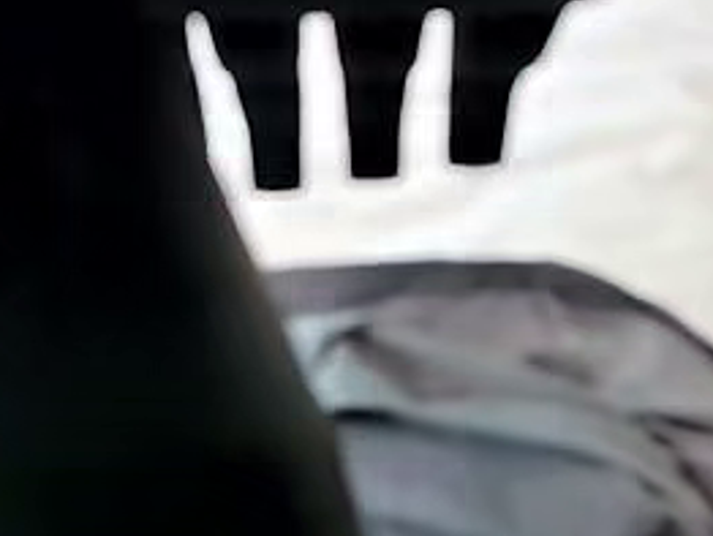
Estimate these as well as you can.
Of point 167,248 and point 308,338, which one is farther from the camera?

point 308,338

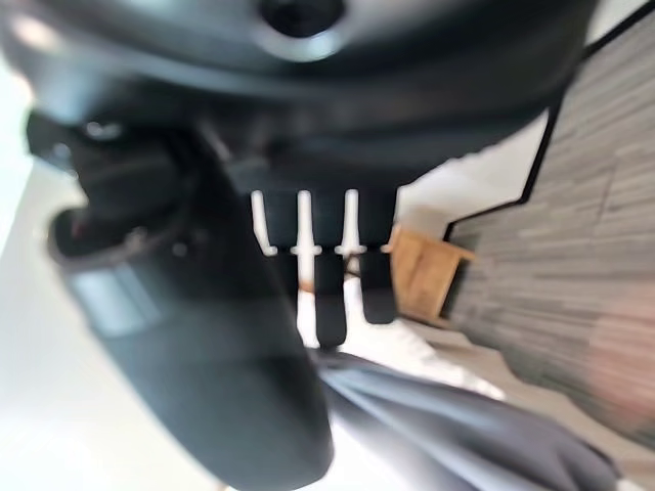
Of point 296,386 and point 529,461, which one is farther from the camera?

point 529,461

